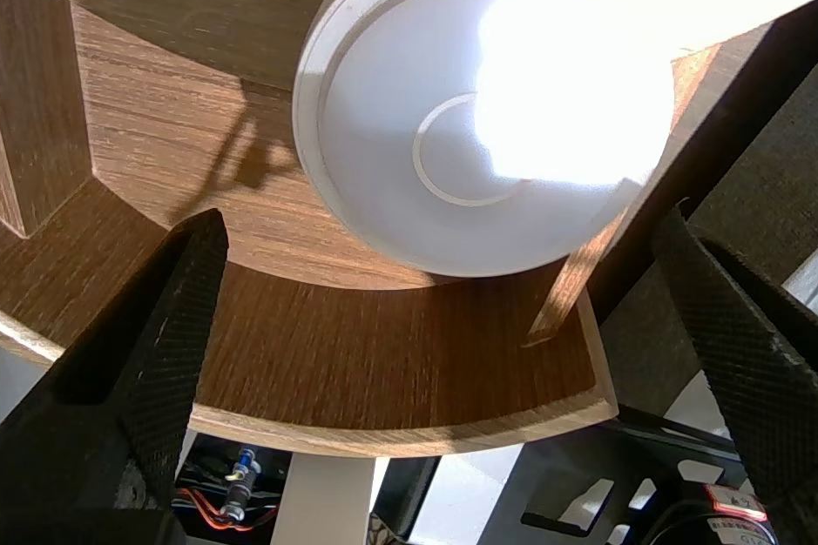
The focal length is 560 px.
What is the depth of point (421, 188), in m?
0.121
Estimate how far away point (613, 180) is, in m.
0.117
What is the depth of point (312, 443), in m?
0.277
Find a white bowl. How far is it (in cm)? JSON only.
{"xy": [483, 108], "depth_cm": 11.0}
